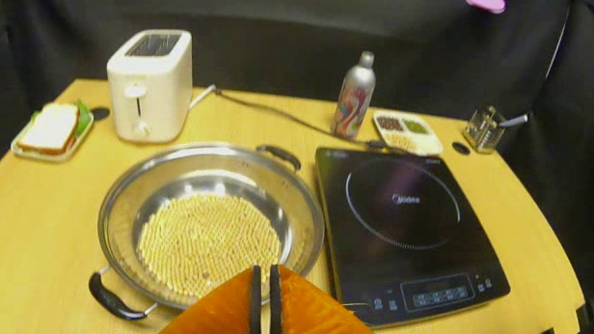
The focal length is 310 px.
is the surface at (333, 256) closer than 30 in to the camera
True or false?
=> true
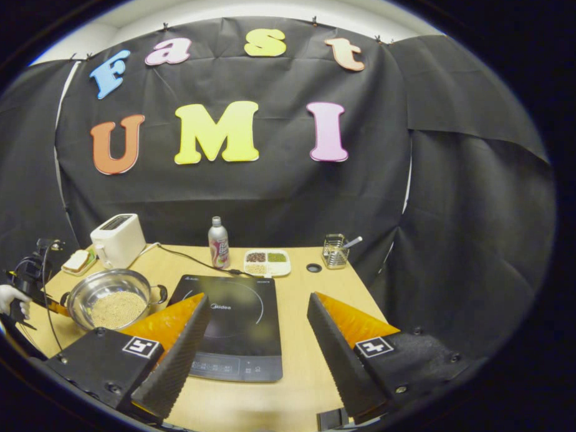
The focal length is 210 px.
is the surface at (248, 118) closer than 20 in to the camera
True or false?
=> false
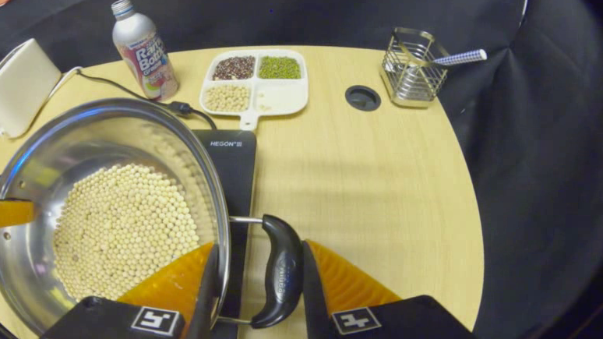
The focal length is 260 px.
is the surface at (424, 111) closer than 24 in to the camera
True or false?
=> true
